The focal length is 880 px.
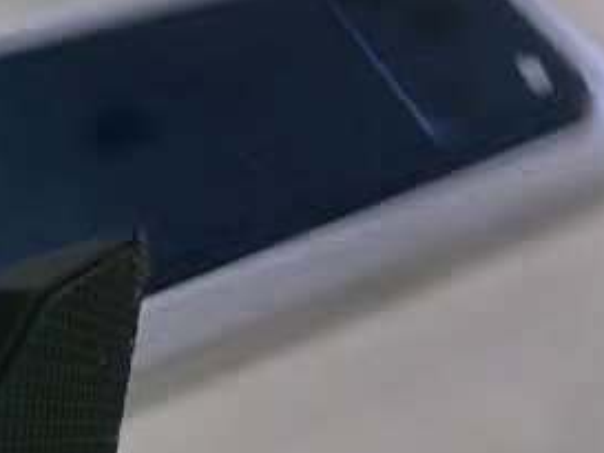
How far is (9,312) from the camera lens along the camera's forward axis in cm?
7.5

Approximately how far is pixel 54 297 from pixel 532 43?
0.162 meters

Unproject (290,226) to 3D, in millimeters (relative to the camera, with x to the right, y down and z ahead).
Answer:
(-2, 0, 183)

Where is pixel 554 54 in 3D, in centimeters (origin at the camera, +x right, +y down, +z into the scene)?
(6.1, -4.2, 20.7)

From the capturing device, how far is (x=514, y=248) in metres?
0.177

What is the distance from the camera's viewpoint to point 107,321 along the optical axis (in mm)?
90

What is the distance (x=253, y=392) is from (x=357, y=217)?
4.5 cm

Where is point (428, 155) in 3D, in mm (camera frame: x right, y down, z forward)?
(28, -16, 191)

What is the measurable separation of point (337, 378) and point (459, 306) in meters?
0.028

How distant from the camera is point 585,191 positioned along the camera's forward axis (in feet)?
0.601

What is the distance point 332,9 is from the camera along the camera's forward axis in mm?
222

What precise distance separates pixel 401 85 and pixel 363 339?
2.63 inches

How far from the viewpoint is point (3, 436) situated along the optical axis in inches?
2.65

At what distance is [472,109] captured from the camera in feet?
0.650

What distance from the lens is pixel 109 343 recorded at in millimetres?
91

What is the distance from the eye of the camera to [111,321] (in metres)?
0.092
